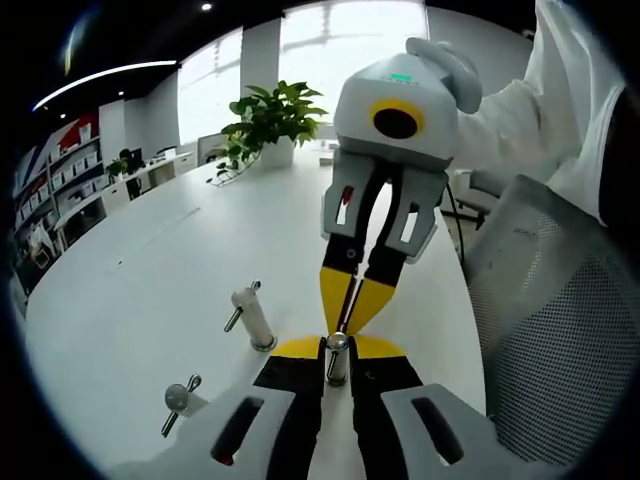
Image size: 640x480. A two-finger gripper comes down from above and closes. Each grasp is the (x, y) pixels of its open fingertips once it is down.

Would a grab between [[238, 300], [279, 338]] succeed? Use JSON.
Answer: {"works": true}

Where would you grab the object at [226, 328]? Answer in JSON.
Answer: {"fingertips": [[243, 355], [259, 296]]}

